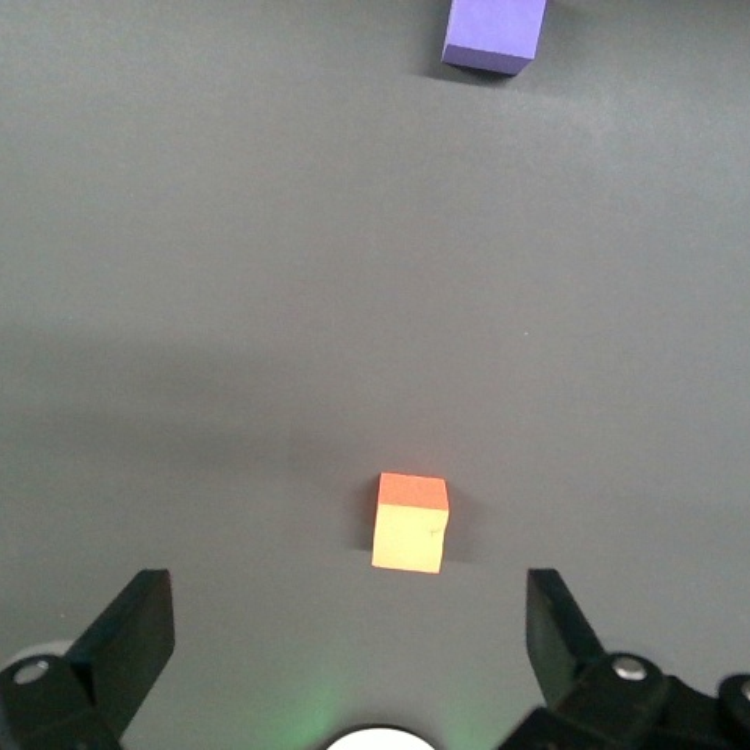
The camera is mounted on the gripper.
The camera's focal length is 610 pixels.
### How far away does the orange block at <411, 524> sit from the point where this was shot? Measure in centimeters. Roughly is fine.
52 centimeters

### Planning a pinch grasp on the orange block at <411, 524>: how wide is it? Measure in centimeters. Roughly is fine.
6 centimeters

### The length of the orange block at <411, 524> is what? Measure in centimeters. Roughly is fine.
9 centimeters

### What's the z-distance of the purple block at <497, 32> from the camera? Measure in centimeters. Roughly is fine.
41 centimeters

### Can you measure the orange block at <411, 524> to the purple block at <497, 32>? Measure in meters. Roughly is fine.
0.38 meters

